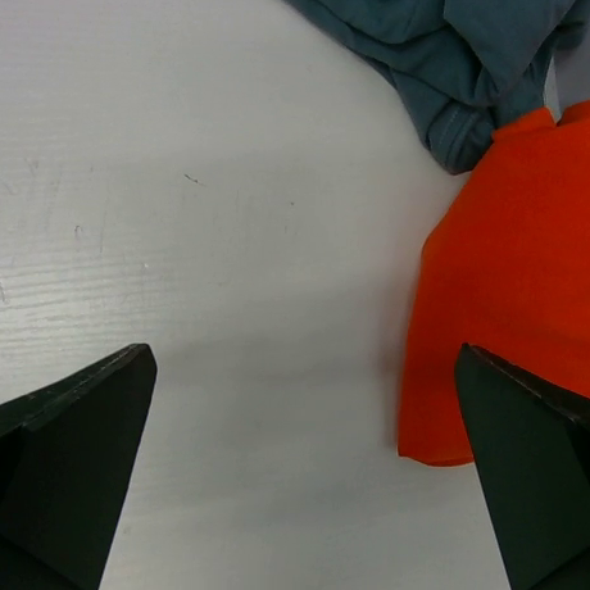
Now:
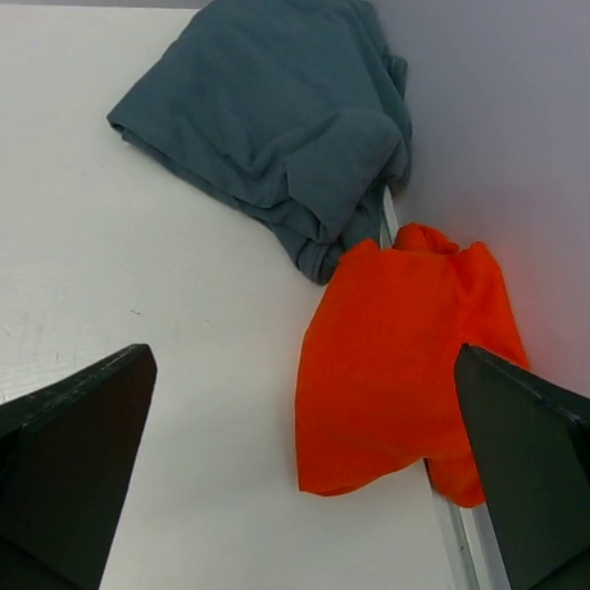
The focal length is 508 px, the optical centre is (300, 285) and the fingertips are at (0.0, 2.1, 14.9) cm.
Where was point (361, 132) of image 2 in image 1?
out of view
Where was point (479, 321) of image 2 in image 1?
out of view
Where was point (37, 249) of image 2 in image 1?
[56, 69]
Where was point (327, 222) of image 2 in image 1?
[496, 70]
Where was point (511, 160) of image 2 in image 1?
out of view
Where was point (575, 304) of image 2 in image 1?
out of view
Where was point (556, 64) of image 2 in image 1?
out of view
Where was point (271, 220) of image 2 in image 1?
[397, 65]
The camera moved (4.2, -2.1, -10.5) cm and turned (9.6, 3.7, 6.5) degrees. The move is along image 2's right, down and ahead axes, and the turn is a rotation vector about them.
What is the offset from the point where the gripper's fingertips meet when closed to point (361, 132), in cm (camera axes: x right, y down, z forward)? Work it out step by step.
Match in image 1: out of view, so can't triangulate
Depth ≈ 33.6 cm
Right of the camera = (x − centre x) × depth ÷ focal length = (361 − 300) × 33.6 ÷ 508 = 4.0 cm
Down from the camera = (y − centre y) × depth ÷ focal length = (132 − 285) × 33.6 ÷ 508 = -10.1 cm
Offset = (right, down, depth) − fingertips = (4.0, -10.1, 33.6) − (0.0, 2.1, 14.9) = (4.0, -12.2, 18.7) cm
Between the fingers? no
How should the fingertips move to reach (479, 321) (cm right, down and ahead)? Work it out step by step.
Match in image 1: out of view, so can't triangulate
Depth ≈ 35.1 cm
Right of the camera = (x − centre x) × depth ÷ focal length = (479 − 300) × 35.1 ÷ 508 = 12.4 cm
Down from the camera = (y − centre y) × depth ÷ focal length = (321 − 285) × 35.1 ÷ 508 = 2.5 cm
Offset = (right, down, depth) − fingertips = (12.4, 2.5, 35.1) − (0.0, 2.1, 14.9) = (12.4, 0.4, 20.2) cm
Between the fingers? no
